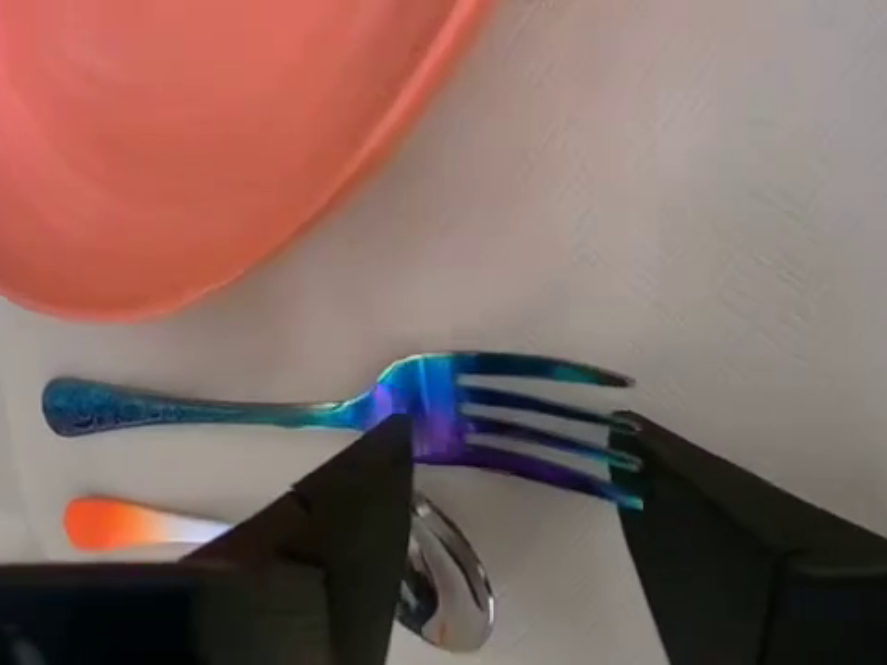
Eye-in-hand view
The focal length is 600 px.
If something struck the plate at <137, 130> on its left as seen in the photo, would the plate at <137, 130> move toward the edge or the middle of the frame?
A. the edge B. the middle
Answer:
B
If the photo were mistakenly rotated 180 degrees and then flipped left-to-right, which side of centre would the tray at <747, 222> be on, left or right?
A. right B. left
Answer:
A
